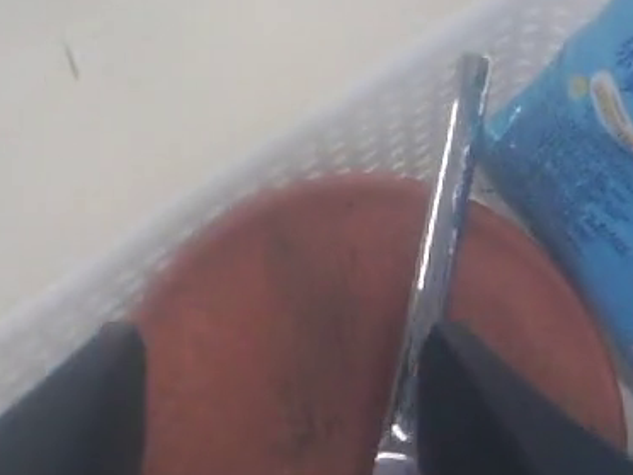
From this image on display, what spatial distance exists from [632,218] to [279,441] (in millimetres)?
110

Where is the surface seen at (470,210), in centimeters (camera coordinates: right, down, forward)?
(4.5, -0.8, 24.5)

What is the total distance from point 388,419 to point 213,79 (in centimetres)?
16.8

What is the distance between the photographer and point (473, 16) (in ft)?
0.777

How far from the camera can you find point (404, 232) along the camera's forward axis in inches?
9.61

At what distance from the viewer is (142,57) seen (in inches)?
13.91

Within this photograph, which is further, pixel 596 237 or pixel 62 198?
pixel 62 198

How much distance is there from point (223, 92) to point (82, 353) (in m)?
0.248

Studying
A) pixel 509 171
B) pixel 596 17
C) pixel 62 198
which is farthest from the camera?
pixel 62 198

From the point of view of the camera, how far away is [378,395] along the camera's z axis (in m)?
0.242

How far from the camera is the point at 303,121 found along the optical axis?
22.9 centimetres

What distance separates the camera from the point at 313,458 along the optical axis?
23.7 cm

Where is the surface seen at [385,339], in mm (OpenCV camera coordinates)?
(20, 29, 244)

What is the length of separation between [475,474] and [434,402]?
16 mm

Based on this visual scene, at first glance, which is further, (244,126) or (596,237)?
(244,126)

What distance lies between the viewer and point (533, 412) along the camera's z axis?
93mm

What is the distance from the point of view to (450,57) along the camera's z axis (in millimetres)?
242

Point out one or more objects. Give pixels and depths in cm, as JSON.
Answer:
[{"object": "knife", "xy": [427, 298], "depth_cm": 24.3}, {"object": "plate", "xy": [291, 366], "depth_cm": 23.9}]
